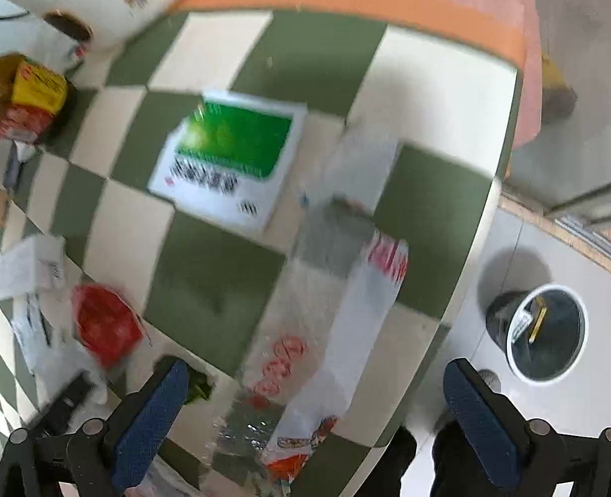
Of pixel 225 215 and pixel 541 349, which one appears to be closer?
pixel 225 215

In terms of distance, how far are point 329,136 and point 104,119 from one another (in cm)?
18.9

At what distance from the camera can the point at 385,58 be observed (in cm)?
14.1

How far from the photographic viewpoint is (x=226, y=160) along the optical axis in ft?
0.529

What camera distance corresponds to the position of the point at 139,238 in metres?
0.175

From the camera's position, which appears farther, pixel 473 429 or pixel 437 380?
pixel 437 380

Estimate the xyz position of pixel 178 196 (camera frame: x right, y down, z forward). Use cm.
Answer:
(-7.4, -3.1, 16.8)

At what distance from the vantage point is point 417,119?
136 mm

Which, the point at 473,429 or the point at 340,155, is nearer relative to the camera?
the point at 473,429

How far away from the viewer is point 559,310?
597 mm

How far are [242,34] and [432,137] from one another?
13.9 centimetres

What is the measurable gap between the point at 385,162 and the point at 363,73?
0.176 ft

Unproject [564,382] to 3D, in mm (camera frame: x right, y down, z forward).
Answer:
(886, 437, 701)

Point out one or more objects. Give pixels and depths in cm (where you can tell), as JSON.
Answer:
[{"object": "round bin", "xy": [585, 327]}, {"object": "green-and-white box", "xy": [232, 157], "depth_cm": 16.0}, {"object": "dark green scrap", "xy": [199, 388], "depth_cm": 15.8}]

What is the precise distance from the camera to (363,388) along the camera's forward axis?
0.442 feet

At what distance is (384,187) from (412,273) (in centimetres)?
4.1

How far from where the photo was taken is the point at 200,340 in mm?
159

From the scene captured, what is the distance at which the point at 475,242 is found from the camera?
0.127 meters
